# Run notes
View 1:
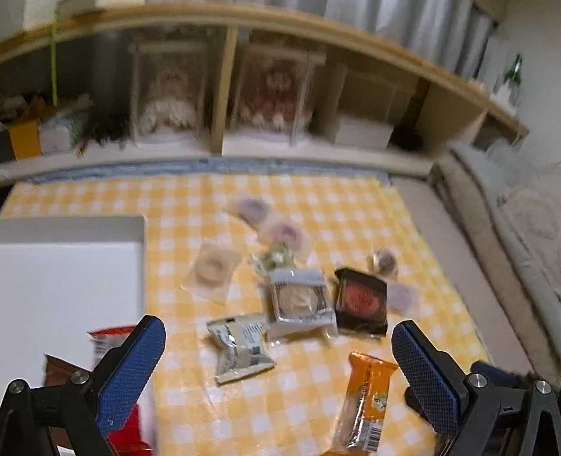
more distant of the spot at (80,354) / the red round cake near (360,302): red round cake near (360,302)
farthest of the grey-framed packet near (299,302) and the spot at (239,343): grey-framed packet near (299,302)
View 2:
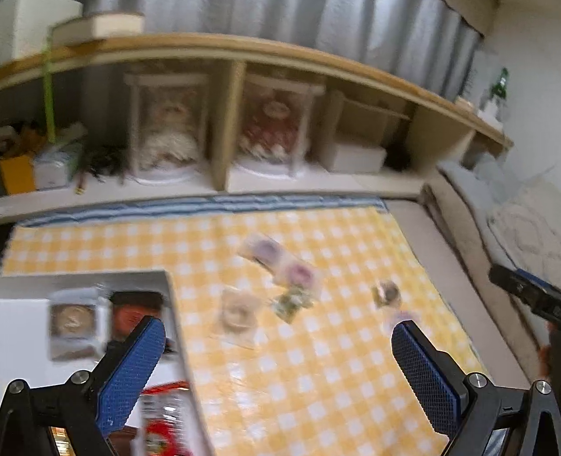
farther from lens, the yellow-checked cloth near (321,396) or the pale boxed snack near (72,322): yellow-checked cloth
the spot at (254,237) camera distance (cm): 42.3
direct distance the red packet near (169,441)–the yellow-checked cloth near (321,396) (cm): 18.3
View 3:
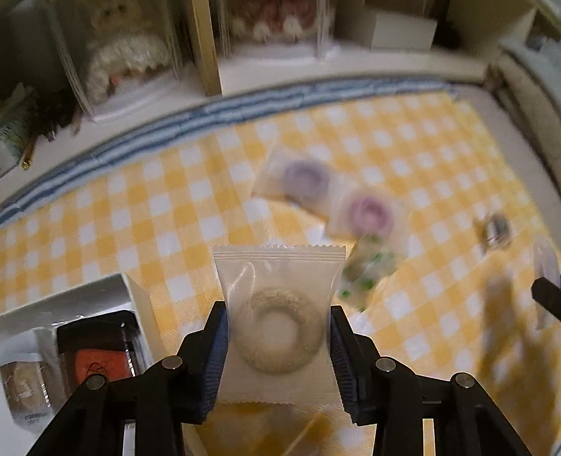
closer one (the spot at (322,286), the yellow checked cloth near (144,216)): spot at (322,286)
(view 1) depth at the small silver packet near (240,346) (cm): 23.9
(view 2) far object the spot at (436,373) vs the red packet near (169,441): red packet near (169,441)
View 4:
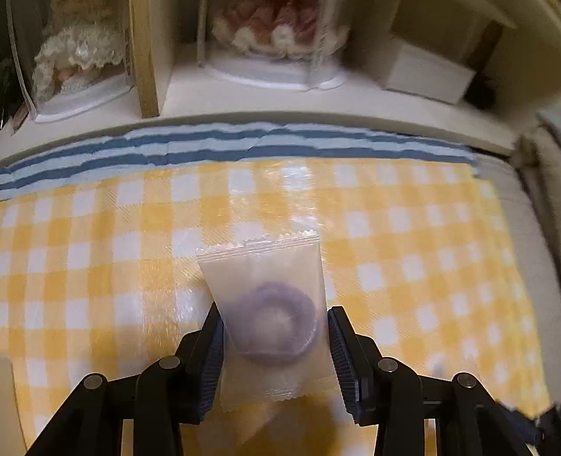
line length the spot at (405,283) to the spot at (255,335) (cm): 10.6
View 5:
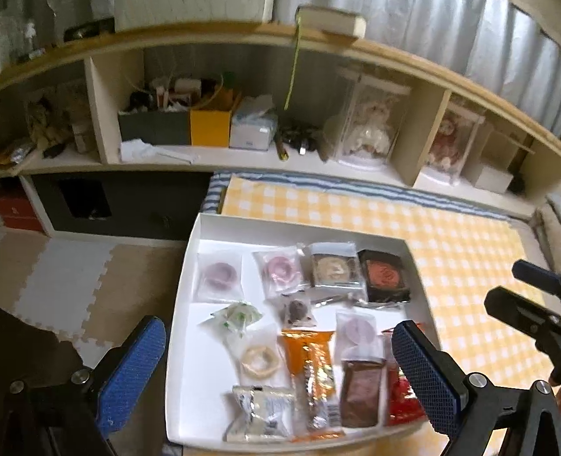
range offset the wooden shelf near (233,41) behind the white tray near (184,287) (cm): 7.2
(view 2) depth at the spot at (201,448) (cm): 19.6
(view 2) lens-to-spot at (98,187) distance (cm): 43.9
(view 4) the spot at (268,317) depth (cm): 10.9
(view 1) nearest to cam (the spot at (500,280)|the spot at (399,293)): spot at (399,293)
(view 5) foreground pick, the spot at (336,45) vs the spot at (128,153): spot at (336,45)
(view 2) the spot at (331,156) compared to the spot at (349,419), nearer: spot at (349,419)
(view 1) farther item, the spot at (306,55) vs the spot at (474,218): spot at (474,218)
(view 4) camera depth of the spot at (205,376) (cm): 7.3
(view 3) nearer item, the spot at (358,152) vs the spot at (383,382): spot at (383,382)
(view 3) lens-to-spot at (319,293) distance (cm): 11.3
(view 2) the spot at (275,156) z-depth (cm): 56.9
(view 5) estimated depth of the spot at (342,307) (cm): 34.6
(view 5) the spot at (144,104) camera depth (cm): 53.3
